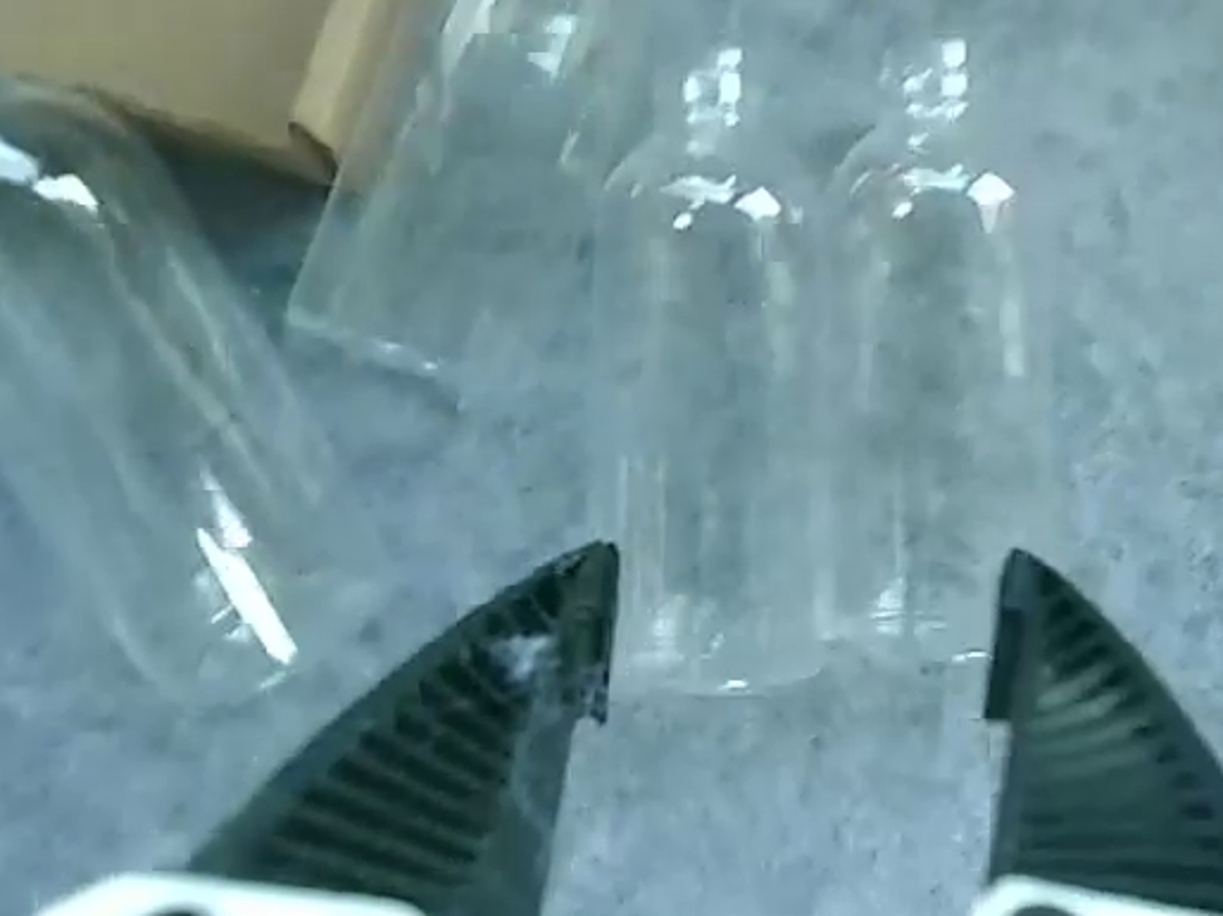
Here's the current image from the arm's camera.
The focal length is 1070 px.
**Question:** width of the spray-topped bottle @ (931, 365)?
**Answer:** About 1.7 inches.

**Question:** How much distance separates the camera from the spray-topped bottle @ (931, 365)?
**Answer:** About 8.5 inches.

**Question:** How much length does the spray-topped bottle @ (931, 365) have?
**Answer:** About 4.9 inches.

